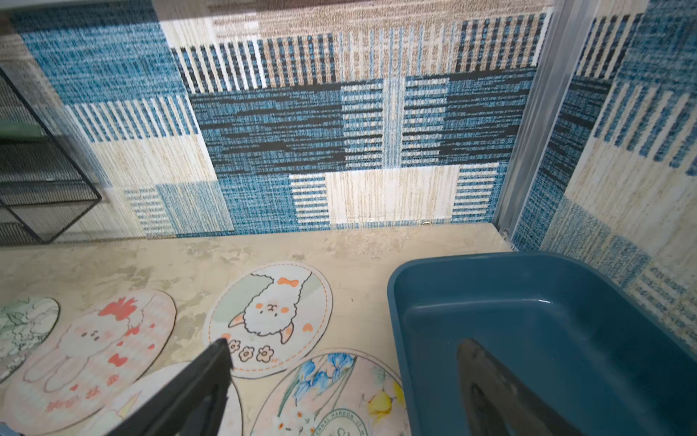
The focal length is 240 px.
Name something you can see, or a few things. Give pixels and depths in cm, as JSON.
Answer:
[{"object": "storage box", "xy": [546, 324], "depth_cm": 31.0}]

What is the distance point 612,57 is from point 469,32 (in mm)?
168

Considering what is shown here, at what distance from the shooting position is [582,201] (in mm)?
344

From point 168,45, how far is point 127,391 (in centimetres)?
44.0

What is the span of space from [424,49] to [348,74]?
11.8 cm

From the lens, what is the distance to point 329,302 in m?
0.361

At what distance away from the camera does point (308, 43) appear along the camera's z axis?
36.4 cm

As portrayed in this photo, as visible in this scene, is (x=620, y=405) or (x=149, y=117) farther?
(x=149, y=117)

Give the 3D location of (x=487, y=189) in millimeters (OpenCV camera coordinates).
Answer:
(278, -47, 477)

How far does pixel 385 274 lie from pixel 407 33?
33.6cm

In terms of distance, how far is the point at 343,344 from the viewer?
12.24 inches

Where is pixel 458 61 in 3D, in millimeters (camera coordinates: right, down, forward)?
(173, -217, 371)

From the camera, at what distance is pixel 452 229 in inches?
18.56

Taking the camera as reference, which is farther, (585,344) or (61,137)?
(61,137)

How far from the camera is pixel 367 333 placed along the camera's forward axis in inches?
12.62

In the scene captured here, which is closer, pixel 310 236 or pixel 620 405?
pixel 620 405

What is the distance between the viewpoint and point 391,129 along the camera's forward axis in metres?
0.425

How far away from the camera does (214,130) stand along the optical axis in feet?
1.433
